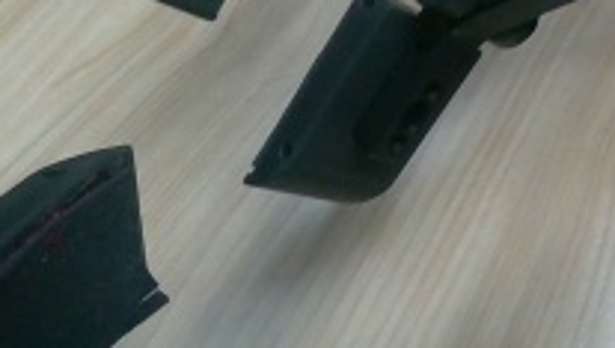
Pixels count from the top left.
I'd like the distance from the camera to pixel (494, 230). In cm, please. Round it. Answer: Approximately 21cm.
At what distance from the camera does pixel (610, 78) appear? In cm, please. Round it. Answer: Approximately 23cm.
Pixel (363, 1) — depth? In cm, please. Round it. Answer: Approximately 10cm.
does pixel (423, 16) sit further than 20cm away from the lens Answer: No.
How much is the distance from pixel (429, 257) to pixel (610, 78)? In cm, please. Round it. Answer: Approximately 10cm.
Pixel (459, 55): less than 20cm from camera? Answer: Yes.
